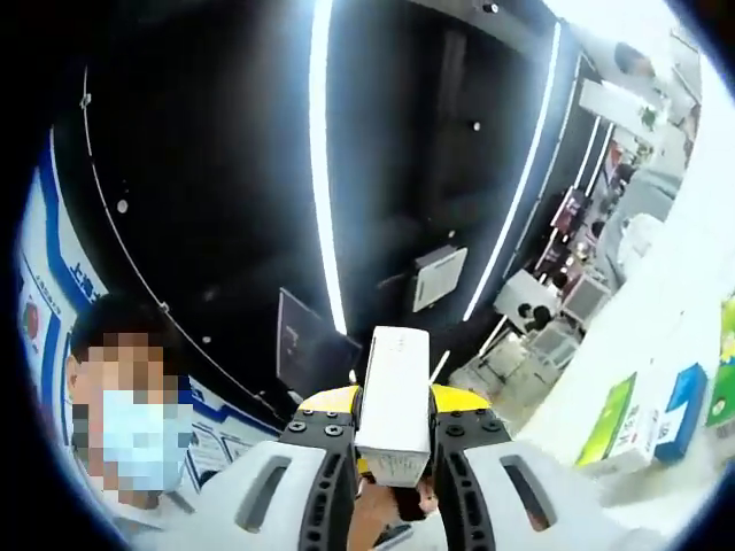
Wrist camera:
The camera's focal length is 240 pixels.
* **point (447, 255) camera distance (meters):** 3.34
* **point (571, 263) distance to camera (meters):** 2.76
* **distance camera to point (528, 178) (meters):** 3.42
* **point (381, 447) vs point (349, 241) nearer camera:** point (381, 447)
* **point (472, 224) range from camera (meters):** 3.31
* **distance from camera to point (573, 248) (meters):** 2.69
